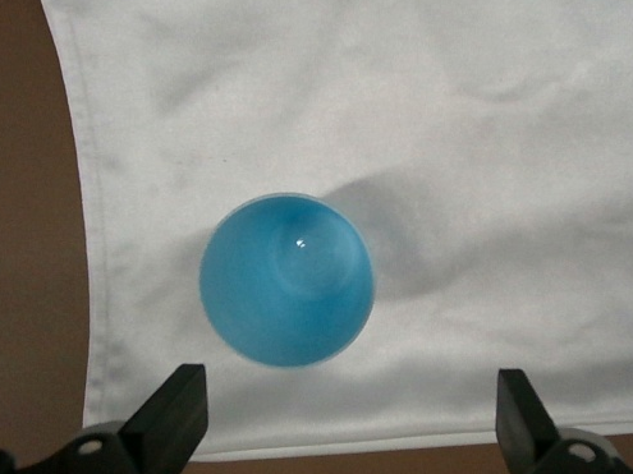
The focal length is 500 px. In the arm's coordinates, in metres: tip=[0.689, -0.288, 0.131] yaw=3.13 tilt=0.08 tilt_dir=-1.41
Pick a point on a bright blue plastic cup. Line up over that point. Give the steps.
Bright blue plastic cup: at (287, 280)
Spot straight below the gripper: (369, 306)
Error right in the image ≈ -0.048 m
Error up in the image ≈ 0.016 m
Image right, in the arm's axes = (cos(yaw), sin(yaw)) = (cos(3.13), sin(3.13)) = (-1.000, 0.012)
Image up, in the arm's axes = (-sin(yaw), cos(yaw)) = (-0.012, -1.000)
Move = error right × image right + error up × image up = -0.048 × (-1.000, 0.012) + 0.016 × (-0.012, -1.000) = (0.048, -0.017) m
New position = tip + move = (0.689, -0.288) + (0.048, -0.017) = (0.737, -0.305) m
Length of the move = √(0.048² + (-0.017)²) = 0.051 m
Lined up to begin with (within 0.02 m)? 0.051 ≥ 0.02, so no
